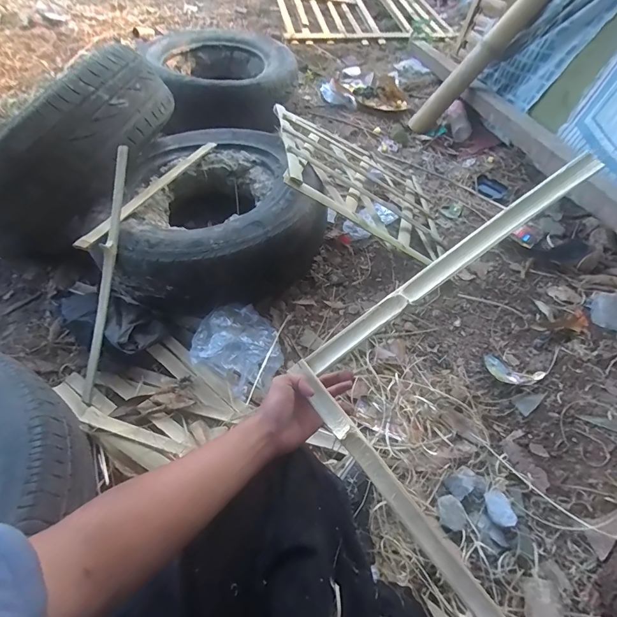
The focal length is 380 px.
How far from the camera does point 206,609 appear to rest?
0.41 meters

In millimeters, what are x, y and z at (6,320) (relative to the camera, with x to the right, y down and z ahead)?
(-726, 30, 904)

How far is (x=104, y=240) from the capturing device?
2.471 feet

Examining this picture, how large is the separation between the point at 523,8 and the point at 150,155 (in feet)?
4.14

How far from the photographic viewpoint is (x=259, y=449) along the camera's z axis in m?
0.44

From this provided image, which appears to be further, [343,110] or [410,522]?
[343,110]

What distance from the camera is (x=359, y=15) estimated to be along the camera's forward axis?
2075 millimetres

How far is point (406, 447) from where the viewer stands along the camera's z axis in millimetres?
679

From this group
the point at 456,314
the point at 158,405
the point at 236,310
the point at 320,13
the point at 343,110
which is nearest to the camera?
the point at 158,405

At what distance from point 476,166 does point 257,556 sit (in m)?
1.30

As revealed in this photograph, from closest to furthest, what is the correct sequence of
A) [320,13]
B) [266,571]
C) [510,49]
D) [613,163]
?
[266,571]
[613,163]
[510,49]
[320,13]

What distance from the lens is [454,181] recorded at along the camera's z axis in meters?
1.27

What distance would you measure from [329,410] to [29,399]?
44.4 cm

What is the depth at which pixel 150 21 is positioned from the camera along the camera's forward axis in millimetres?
2030

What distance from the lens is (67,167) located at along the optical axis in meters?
0.76

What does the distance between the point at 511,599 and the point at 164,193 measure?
1081 millimetres

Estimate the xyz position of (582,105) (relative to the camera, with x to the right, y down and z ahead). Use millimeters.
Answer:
(792, -586, 1087)

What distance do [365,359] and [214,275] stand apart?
0.35 metres

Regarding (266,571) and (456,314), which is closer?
(266,571)

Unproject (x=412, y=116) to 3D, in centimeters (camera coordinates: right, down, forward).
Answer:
(41.0, -75.4, 148.3)

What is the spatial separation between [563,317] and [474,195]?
0.49 m

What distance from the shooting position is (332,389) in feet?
1.75

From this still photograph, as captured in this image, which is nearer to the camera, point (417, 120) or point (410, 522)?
point (410, 522)
